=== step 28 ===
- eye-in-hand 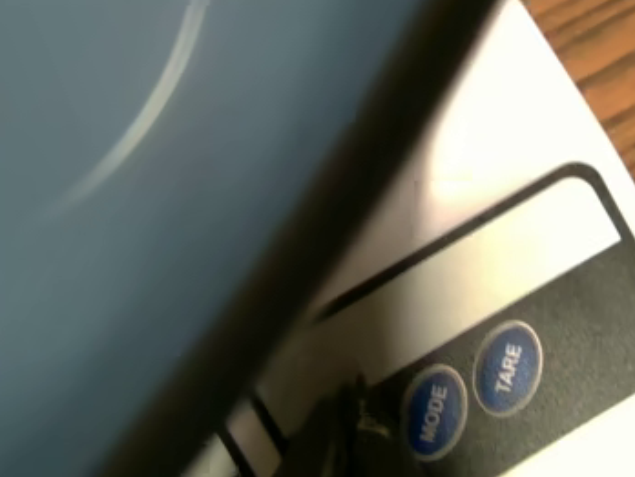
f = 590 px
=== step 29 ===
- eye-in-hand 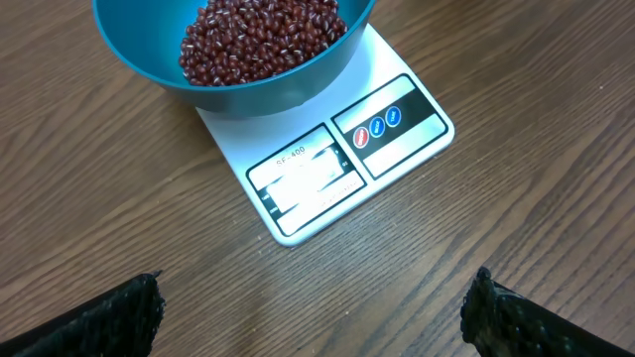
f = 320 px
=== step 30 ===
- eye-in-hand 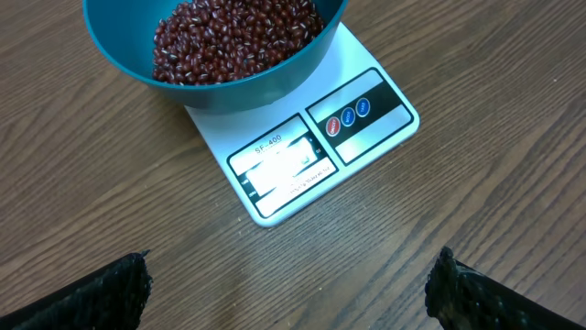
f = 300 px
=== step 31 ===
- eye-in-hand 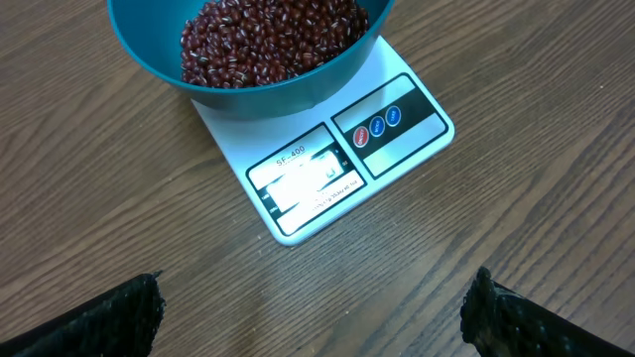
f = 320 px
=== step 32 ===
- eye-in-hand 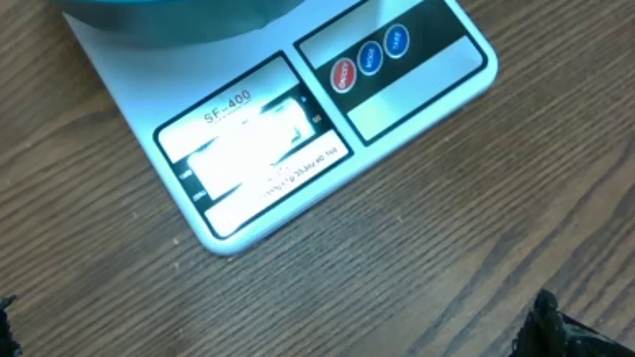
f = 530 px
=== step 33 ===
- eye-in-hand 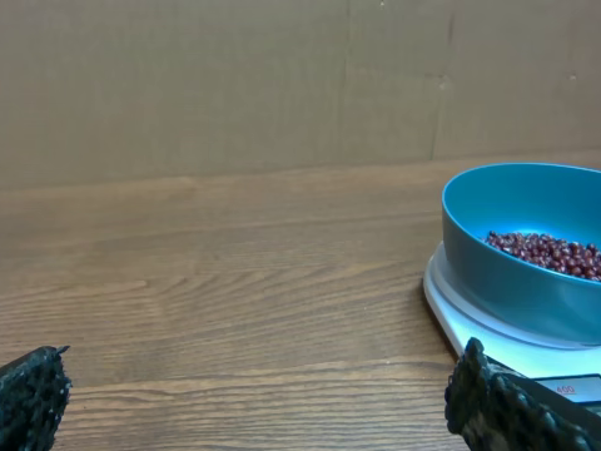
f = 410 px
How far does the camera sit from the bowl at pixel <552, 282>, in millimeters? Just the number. 237
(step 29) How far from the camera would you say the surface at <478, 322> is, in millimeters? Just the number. 93
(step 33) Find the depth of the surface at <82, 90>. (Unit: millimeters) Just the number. 521
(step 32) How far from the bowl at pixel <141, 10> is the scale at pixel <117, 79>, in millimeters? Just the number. 88
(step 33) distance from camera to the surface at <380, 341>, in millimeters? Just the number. 324
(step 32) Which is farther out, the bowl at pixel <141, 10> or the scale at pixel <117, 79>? scale
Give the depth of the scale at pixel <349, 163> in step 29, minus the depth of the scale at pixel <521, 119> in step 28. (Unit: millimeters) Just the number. 132
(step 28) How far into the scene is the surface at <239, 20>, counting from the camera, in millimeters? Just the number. 110
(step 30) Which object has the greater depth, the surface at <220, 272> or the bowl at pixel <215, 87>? surface at <220, 272>
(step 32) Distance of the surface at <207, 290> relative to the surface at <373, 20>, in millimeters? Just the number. 139
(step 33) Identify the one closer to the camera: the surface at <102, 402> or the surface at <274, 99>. surface at <102, 402>
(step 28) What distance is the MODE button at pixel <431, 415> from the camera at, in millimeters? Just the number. 97
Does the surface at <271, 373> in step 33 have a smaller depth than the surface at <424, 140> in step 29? No
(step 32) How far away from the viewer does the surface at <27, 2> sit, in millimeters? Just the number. 262
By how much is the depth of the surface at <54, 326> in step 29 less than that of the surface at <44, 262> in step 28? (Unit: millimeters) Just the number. 46
